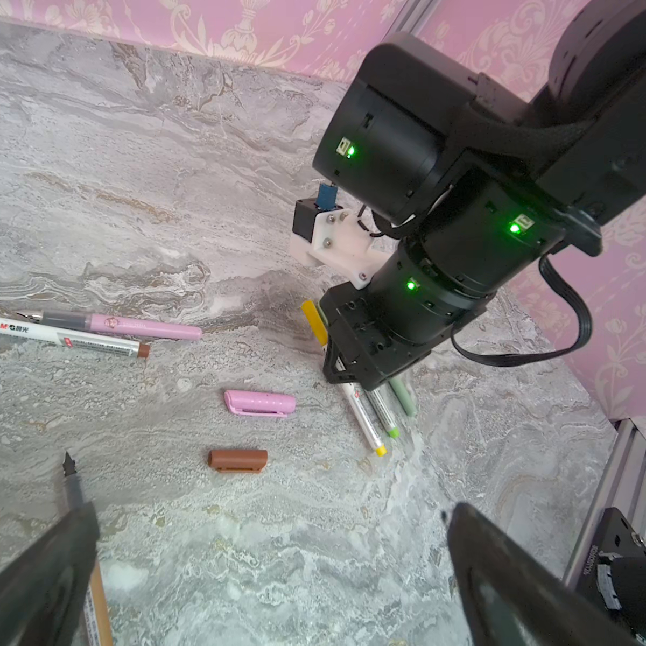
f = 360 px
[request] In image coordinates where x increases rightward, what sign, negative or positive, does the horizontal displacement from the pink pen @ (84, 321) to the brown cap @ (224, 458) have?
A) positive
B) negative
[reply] A) positive
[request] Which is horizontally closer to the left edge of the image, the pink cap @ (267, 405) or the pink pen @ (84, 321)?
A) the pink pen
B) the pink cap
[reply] A) the pink pen
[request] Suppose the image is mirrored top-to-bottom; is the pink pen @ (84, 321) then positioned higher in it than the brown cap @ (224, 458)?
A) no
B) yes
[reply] A) no
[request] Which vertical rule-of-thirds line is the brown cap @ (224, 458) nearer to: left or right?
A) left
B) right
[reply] A) left
